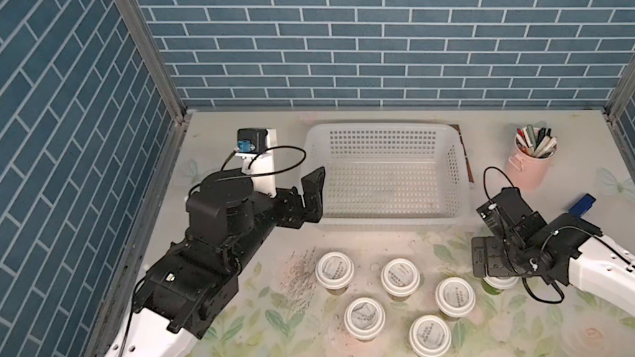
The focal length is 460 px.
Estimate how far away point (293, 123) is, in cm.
122.1
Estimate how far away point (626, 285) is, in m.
0.512
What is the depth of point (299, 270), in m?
0.942
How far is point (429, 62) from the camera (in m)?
1.154
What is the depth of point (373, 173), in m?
1.098
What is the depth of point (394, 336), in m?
0.861
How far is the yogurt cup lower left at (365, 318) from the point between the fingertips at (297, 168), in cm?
31.1
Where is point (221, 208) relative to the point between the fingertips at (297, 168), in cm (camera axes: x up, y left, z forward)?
-3.3, 4.0, -22.6
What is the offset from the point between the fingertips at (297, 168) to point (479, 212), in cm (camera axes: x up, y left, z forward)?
-6.5, -27.5, -2.2
